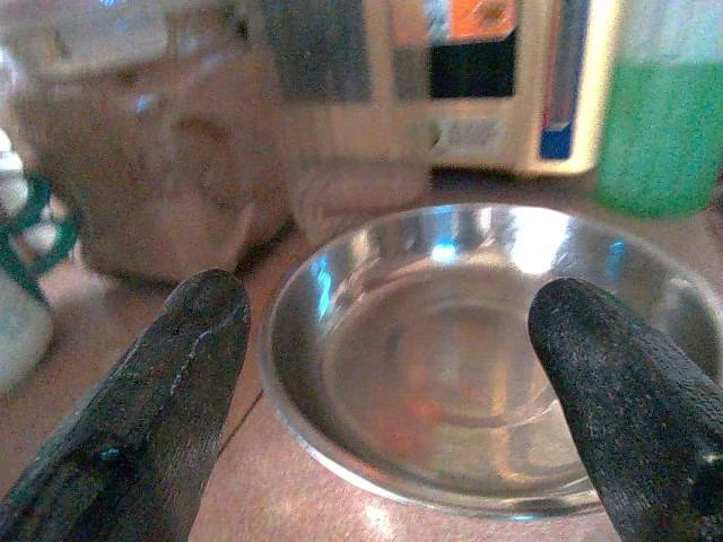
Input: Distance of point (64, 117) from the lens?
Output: Roughly 20 cm from the viewpoint.
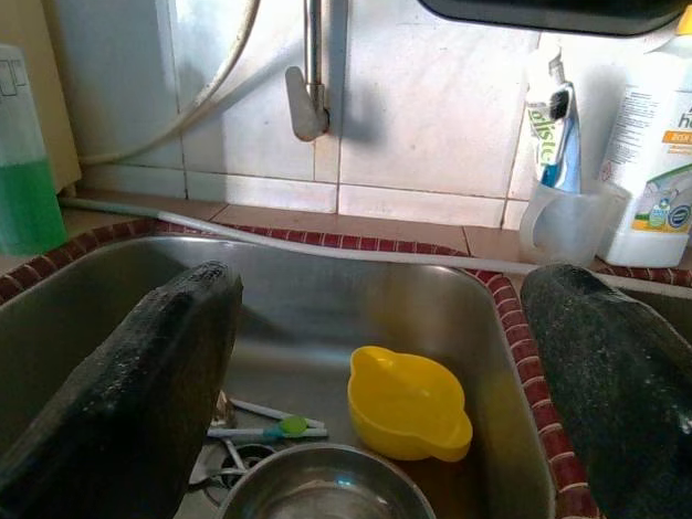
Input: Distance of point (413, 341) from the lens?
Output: Roughly 47 cm from the viewpoint.
